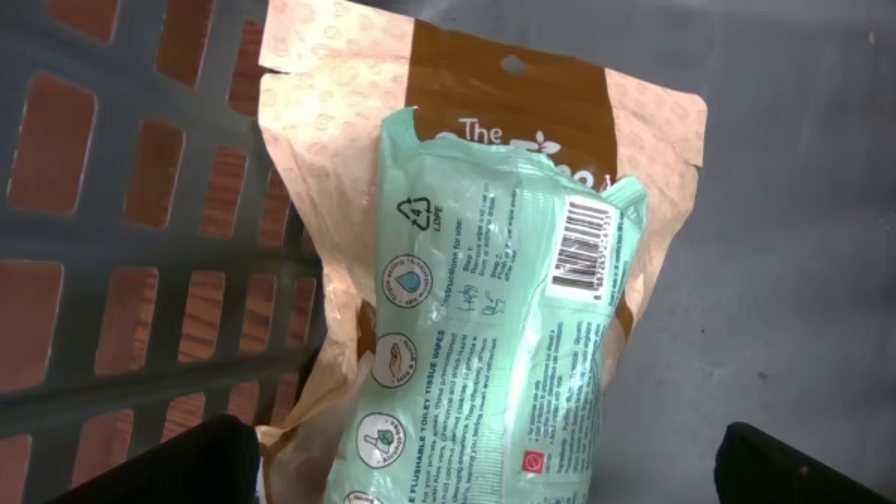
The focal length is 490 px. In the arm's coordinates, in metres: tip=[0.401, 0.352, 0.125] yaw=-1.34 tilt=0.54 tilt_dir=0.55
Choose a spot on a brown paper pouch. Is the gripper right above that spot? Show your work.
Brown paper pouch: pixel (450, 92)
Where the gripper would land: (498, 408)
Offset right in the image ≈ -0.018 m
Offset up in the image ≈ 0.090 m
Image right, in the arm's axes = (cos(yaw), sin(yaw)) = (cos(-1.34), sin(-1.34)) = (0.229, -0.973)
Image up, in the arm's axes = (-sin(yaw), cos(yaw)) = (0.973, 0.229)
Move = offset right · image right + offset up · image up = -0.018 · (0.229, -0.973) + 0.090 · (0.973, 0.229) = (0.083, 0.038) m
Target = tip + move = (0.401, 0.352) + (0.083, 0.038) = (0.484, 0.390) m
Length of the move = √(0.083² + 0.038²) = 0.091 m
Lined up (within 0.02 m)? 0.091 ≥ 0.02, so no
